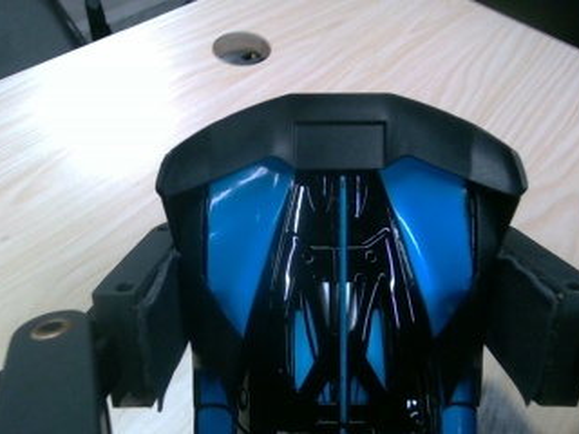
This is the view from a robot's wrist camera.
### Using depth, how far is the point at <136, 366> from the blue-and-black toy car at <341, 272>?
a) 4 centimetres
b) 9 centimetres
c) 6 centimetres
a

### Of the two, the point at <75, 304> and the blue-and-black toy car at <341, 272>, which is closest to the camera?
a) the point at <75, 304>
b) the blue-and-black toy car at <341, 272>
b

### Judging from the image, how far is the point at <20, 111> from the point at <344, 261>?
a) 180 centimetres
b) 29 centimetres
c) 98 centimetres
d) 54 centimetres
b

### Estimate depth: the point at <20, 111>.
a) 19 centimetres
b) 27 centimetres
b

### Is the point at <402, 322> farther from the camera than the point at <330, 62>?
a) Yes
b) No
b

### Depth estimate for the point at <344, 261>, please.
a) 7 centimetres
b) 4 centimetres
a

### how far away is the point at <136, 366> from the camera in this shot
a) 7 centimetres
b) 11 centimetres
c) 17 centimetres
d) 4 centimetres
a

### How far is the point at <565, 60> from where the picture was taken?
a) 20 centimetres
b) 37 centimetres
b

